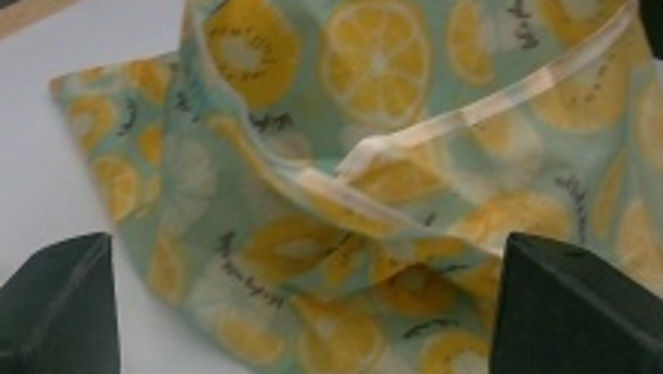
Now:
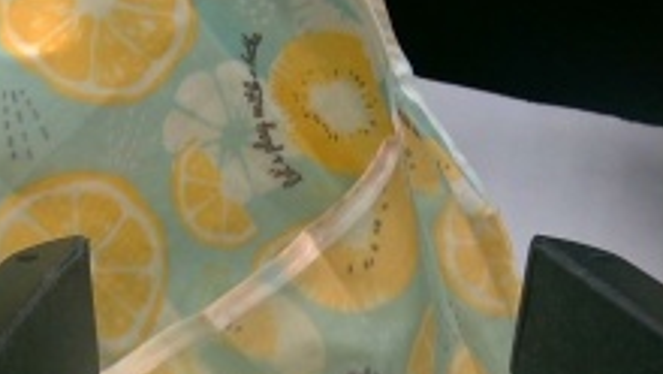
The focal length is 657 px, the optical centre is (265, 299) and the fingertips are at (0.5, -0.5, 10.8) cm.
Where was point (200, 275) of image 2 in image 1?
[449, 98]
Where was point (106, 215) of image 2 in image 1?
[401, 32]
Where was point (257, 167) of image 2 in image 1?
[506, 28]
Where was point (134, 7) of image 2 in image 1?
out of view
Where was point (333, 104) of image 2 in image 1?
out of view
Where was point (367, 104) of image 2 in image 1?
out of view
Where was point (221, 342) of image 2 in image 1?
[467, 136]
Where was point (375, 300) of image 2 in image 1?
[588, 127]
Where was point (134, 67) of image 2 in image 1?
out of view
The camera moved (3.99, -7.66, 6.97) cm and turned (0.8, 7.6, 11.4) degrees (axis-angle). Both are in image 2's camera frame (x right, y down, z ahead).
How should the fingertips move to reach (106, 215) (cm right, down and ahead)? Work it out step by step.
Same point in image 1: (401, 32)
Lens distortion: small
With the camera's turn undone = (401, 32) rotated by (-0.8, -7.6, -11.4) degrees = (259, 33)
Disparity in y = 33 − 215 = -182 px
Pixels from centre = 33 − 299 = -266 px
Depth = (focal length × move down − pixels from centre × move ahead) / disparity = (657 × (-7.66) − (-266) × 6.97) / (-182) = (-5032.62 − (-1854.02)) / (-182) = -3178.6 / (-182) = 17.5 cm
Right of the camera = (x − centre x) × depth / focal length = (106 − 265) × 17.5 / 657 = -4.2 cm
Down from the camera = (y − centre y) × depth / focal length = (215 − 299) × 17.5 / 657 = -2.2 cm
From the fingertips = (right, down, depth) − fingertips = (-4.2, -2.2, 17.5) − (0.5, -0.5, 10.8) = (-4.7, -1.7, 6.7) cm
Between the fingers? no
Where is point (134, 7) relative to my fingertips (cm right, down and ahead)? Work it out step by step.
Same point in image 1: out of view, so can't triangulate
Estimated depth ≈ 17.1 cm
Right of the camera = (x − centre x) × depth / focal length = (134 − 265) × 17.1 / 657 = -3.4 cm
Down from the camera = (y − centre y) × depth / focal length = (7 − 299) × 17.1 / 657 = -7.6 cm
From the fingertips = (right, down, depth) − fingertips = (-3.4, -7.6, 17.1) − (0.5, -0.5, 10.8) = (-3.9, -7.1, 6.3) cm
Between the fingers? no
